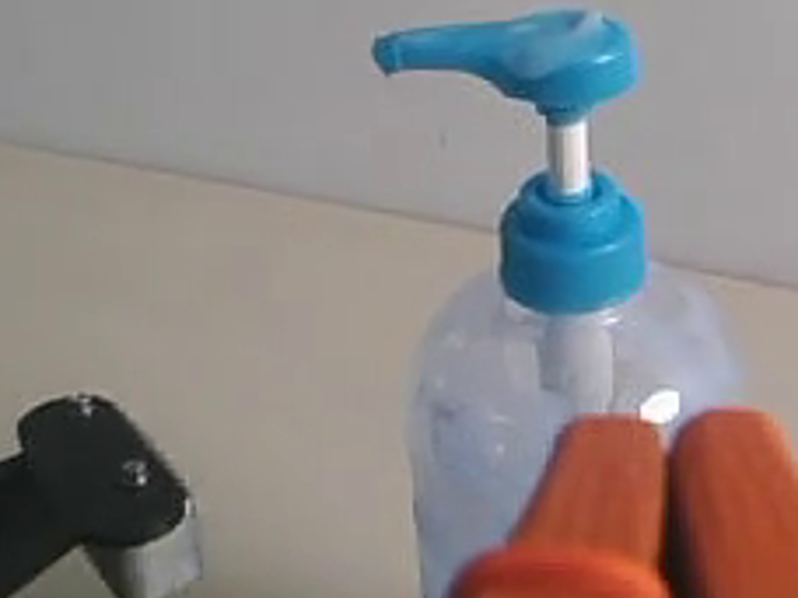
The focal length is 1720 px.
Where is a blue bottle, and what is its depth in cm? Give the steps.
Location: (575, 326)
Opposite edges: (427, 330), (717, 305)
Size in the image = sqrt((717 - 427)^2 + (330 - 305)^2) = 291 px
Physical size: about 7.5 cm
Distance from the camera = focal length * physical size / size in the image = 1720 * 7.5 / 291 = 44.3 cm
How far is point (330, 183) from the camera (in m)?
0.845
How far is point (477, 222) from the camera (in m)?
0.823
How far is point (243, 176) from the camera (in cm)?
86.3
